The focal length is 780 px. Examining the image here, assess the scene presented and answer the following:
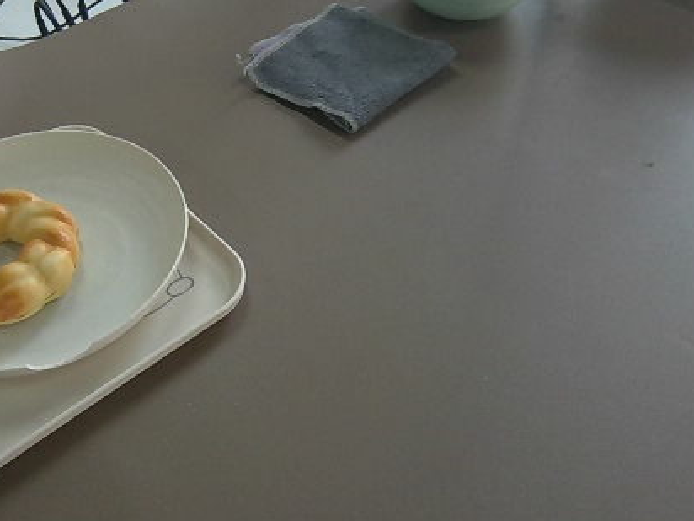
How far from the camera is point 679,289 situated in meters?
0.491

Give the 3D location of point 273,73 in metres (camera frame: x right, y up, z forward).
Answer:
(-0.058, 0.149, 0.618)

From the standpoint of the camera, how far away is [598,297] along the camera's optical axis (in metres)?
0.486

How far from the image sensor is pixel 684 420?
432mm

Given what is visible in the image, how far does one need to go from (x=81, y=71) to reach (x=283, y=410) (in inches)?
14.24

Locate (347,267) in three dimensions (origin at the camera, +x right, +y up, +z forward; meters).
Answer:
(0.000, -0.004, 0.498)

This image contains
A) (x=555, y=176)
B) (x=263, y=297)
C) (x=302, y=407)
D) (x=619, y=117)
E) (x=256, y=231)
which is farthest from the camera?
(x=619, y=117)

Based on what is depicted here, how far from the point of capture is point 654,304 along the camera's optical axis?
0.483 m

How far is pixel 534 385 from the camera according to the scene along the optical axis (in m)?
0.444

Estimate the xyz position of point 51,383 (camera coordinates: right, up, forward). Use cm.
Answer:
(-16.7, -7.0, 43.4)

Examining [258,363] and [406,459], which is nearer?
[406,459]

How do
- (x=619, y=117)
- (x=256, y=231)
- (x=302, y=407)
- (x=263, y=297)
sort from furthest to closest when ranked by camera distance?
1. (x=619, y=117)
2. (x=256, y=231)
3. (x=263, y=297)
4. (x=302, y=407)

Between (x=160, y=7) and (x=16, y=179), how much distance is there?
24.5 cm

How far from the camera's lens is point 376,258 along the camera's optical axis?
0.503 meters

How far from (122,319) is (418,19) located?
1.255 feet

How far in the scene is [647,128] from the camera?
0.589m

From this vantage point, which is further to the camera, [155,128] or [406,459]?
[155,128]

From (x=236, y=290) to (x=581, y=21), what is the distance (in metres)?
0.404

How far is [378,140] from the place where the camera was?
0.578 meters

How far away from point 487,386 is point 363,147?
211 mm

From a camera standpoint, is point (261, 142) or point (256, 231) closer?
point (256, 231)

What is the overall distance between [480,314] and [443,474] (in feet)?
0.351

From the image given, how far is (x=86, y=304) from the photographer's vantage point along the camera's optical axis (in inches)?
18.40
